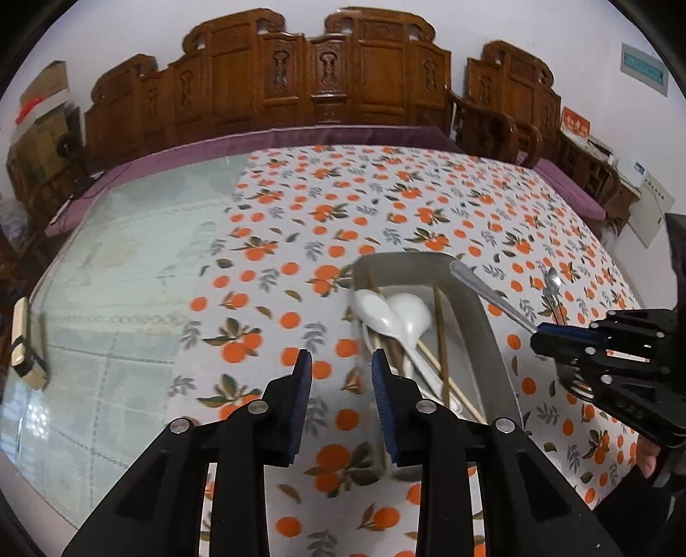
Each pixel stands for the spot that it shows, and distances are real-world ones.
<question>Calculate the distance from the point at 303,502 to the point at 215,348.</question>
<answer>Approx. 176 millimetres</answer>
<question>Can you tell how far the point at 341,234 is from the camera?</question>
<answer>Approx. 364 millimetres</answer>
<question>Tell me the distance between the camera and the point at 303,502.</question>
<answer>Approx. 164 millimetres</answer>
